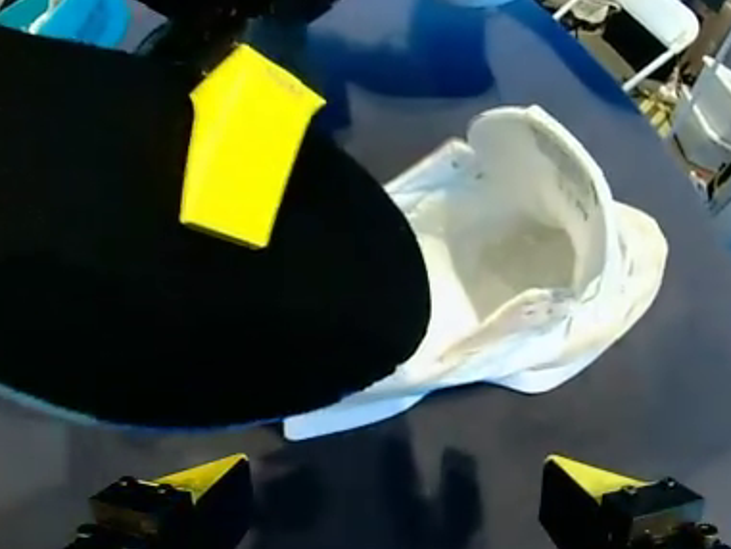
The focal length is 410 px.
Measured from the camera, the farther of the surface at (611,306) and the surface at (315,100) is the surface at (611,306).
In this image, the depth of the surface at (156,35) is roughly 12 centimeters.
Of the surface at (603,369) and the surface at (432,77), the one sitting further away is the surface at (432,77).
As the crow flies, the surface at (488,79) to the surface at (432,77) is 6 centimeters.
